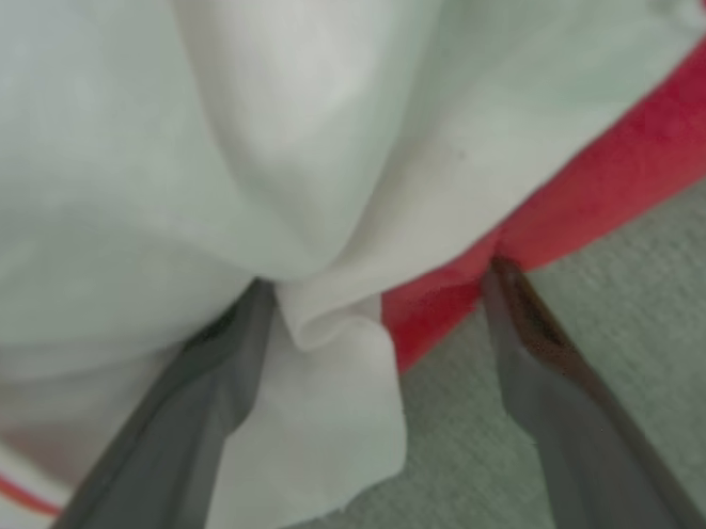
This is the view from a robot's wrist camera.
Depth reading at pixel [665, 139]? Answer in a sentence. It's about 81 mm away.
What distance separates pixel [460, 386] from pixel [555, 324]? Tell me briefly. Best guess: 23 mm.
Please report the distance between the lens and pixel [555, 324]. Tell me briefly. Estimated at 83 mm.
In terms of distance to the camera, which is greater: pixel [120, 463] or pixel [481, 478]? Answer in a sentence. Pixel [481, 478] is farther.
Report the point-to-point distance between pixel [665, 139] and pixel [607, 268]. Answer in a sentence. The distance is about 23 mm.
